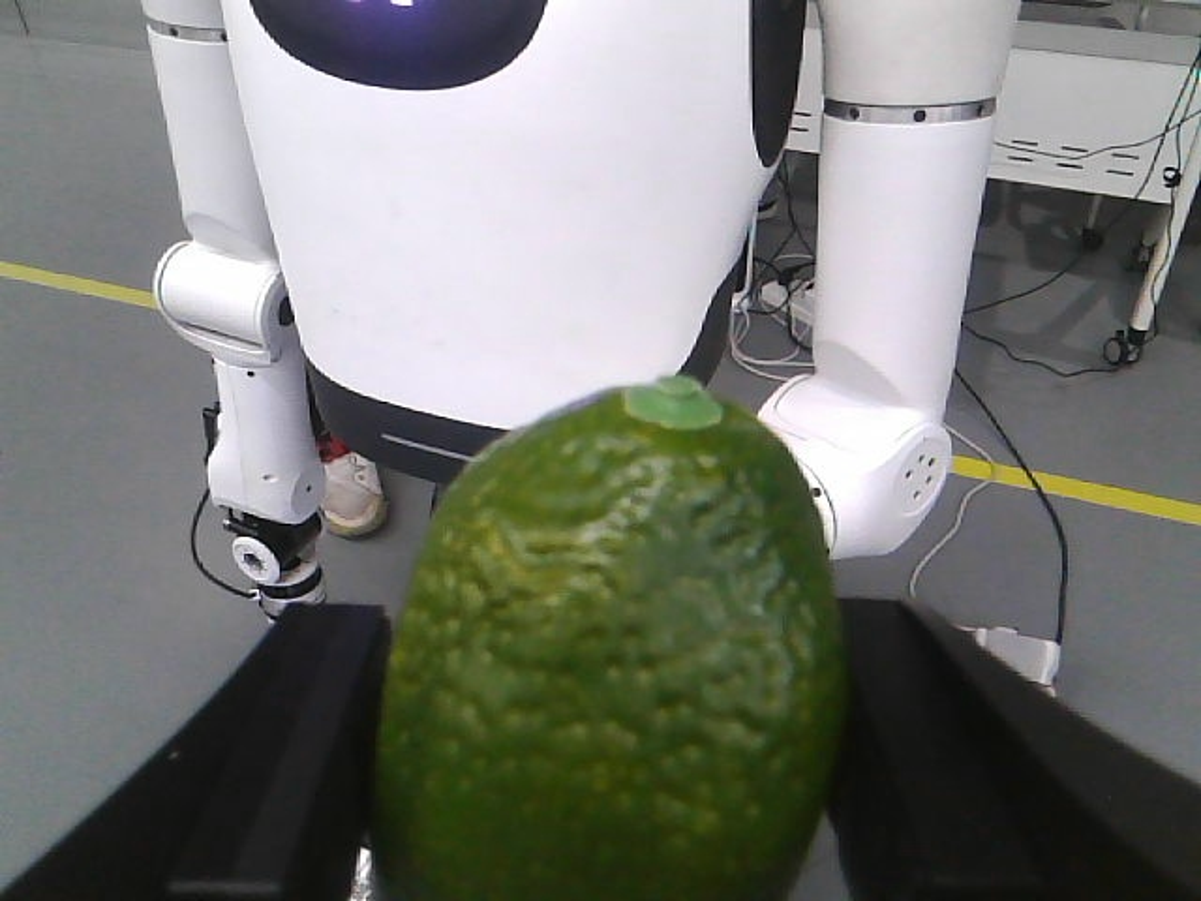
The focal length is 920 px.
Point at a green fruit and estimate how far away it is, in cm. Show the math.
Location: (614, 695)
Edges: (398, 640), (839, 640)
Size in pixels = 839 - 398 = 441 px
Physical size: about 4.7 cm
Distance from the camera = focal length * physical size / size in pixels = 920 * 4.7 / 441 = 9.8 cm
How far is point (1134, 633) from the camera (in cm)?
150.6
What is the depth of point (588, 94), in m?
0.422
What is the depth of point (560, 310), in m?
0.486
